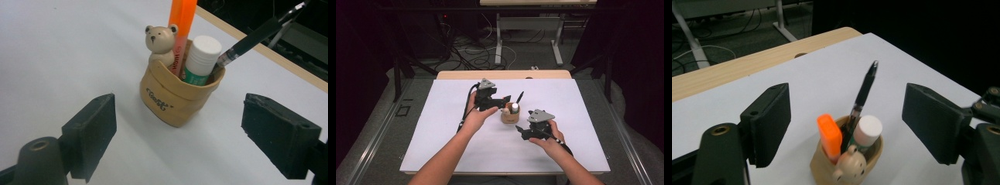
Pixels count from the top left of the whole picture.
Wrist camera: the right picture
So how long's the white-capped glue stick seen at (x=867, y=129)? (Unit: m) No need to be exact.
0.04 metres

